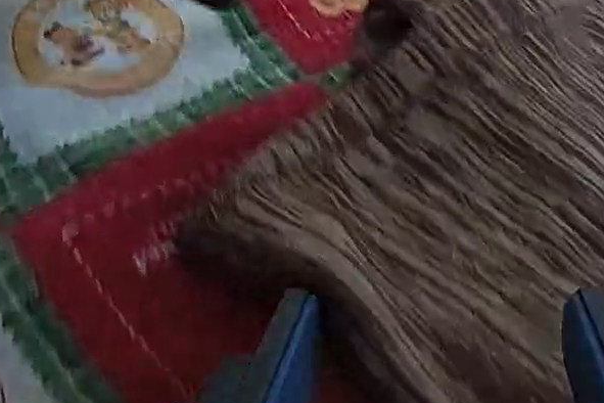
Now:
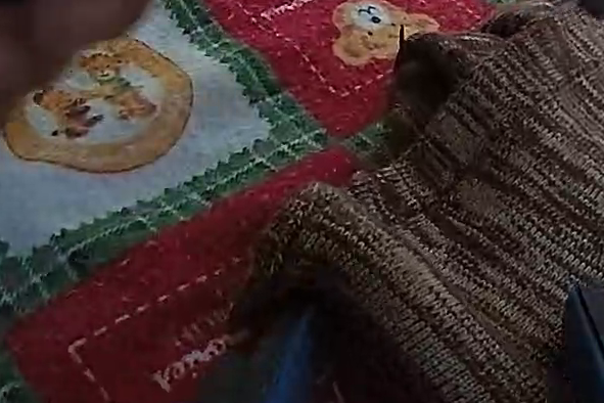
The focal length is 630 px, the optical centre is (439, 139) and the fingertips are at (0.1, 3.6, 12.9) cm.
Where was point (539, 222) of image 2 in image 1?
[476, 148]
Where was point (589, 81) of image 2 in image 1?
[534, 33]
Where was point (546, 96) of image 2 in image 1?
[491, 44]
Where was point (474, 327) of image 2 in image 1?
[411, 237]
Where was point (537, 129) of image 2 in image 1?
[479, 71]
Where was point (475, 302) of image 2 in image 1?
[414, 215]
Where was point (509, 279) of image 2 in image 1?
[446, 194]
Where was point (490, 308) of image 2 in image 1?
[427, 221]
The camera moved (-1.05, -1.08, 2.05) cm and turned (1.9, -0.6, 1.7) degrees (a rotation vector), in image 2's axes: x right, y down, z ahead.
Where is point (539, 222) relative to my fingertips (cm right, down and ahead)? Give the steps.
Match in image 1: (476, 148)
Lens distortion: small
Corrected for the turn = (476, 148) rotated by (-1.9, 0.6, -1.7) degrees = (483, 168)
Disparity in x = 483 - 539 = -56 px
Pixels from centre = 483 - 439 = 44 px
Depth = (focal length × move right - pixels from centre × move ahead) / disparity = (630 × (-1.05) - 44 × 2.05) / (-56) = (-661.5 - 90.2) / (-56) = -751.7 / (-56) = 13.4 cm
Right of the camera = (x - centre x) × depth / focal length = (539 - 439) × 13.4 / 630 = 2.1 cm
Down from the camera = (y - centre y) × depth / focal length = (222 - 139) × 13.4 / 630 = 1.8 cm
From the fingertips = (right, down, depth) - fingertips = (2.1, 1.8, 13.4) - (0.1, 3.6, 12.9) = (2.0, -1.8, 0.5) cm
Between the fingers? maybe
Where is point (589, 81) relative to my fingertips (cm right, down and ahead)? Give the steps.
Match in image 1: (534, 33)
Lens distortion: small
Corrected for the turn = (534, 33) rotated by (-1.9, 0.6, -1.7) degrees = (537, 51)
Disparity in x = 537 - 589 = -52 px
Pixels from centre = 537 - 439 = 98 px
Depth = (focal length × move right - pixels from centre × move ahead) / disparity = (630 × (-1.05) - 98 × 2.05) / (-52) = (-661.5 - 200.9) / (-52) = -862.4 / (-52) = 16.6 cm
Right of the camera = (x - centre x) × depth / focal length = (589 - 439) × 16.6 / 630 = 4.0 cm
Down from the camera = (y - centre y) × depth / focal length = (81 - 139) × 16.6 / 630 = -1.5 cm
From the fingertips = (right, down, depth) - fingertips = (4.0, -1.5, 16.6) - (0.1, 3.6, 12.9) = (3.9, -5.1, 3.7) cm
Between the fingers? no
